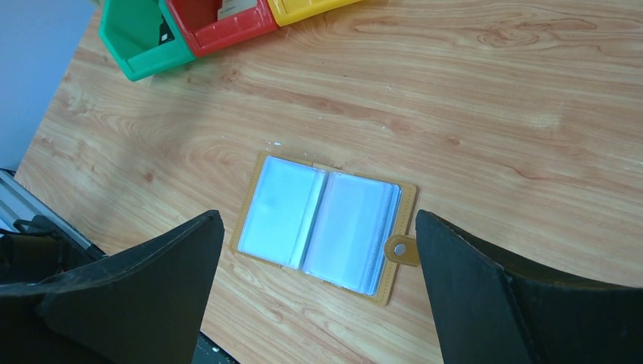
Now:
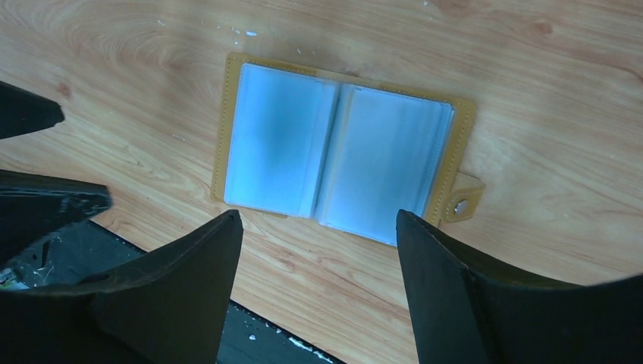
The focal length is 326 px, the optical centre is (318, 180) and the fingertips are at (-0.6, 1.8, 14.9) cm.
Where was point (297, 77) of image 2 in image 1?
[300, 166]
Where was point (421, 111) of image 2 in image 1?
[379, 189]
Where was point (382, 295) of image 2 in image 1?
[351, 345]
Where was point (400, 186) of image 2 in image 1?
[365, 242]
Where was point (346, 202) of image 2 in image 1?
[326, 255]
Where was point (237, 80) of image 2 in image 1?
[262, 166]
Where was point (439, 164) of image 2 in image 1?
[392, 226]
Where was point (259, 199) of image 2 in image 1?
[262, 248]
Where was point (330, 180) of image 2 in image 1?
[316, 237]
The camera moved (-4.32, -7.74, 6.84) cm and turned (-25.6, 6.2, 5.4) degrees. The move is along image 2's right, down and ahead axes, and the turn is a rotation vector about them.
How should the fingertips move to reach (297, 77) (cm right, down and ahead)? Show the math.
Same point in image 1: (300, 166)
Lens distortion: small
Without the rotation = (300, 166) rotated by (25.6, -6.2, -5.4) degrees = (250, 9)
Disparity in y = 9 - 77 = -68 px
Pixels from centre = 9 - 180 = -171 px
Depth = (focal length * move down - pixels from centre * move ahead) / disparity = (326 * (-7.74) - (-171) * 6.84) / (-68) = (-2523.24 - (-1169.64)) / (-68) = -1353.6 / (-68) = 19.9 cm
Right of the camera = (x - centre x) * depth / focal length = (297 - 318) * 19.9 / 326 = -1.3 cm
Down from the camera = (y - centre y) * depth / focal length = (77 - 180) * 19.9 / 326 = -6.3 cm
Offset = (right, down, depth) - fingertips = (-1.3, -6.3, 19.9) - (-0.6, 1.8, 14.9) = (-0.7, -8.1, 5.0) cm
If I closed now, would that point be between the fingertips? no
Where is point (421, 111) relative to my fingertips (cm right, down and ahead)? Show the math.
Same point in image 1: (379, 189)
Lens distortion: small
Without the rotation = (379, 189) rotated by (25.6, -6.2, -5.4) degrees = (340, 31)
Disparity in x = 340 - 421 = -81 px
Pixels from centre = 340 - 318 = 22 px
Depth = (focal length * move right - pixels from centre * move ahead) / disparity = (326 * (-4.32) - 22 * 6.84) / (-81) = (-1408.32 - 150.48) / (-81) = -1558.8 / (-81) = 19.2 cm
Right of the camera = (x - centre x) * depth / focal length = (421 - 318) * 19.2 / 326 = 6.1 cm
Down from the camera = (y - centre y) * depth / focal length = (111 - 180) * 19.2 / 326 = -4.1 cm
Offset = (right, down, depth) - fingertips = (6.1, -4.1, 19.2) - (-0.6, 1.8, 14.9) = (6.7, -5.9, 4.3) cm
If I closed now, would that point be between the fingertips? no
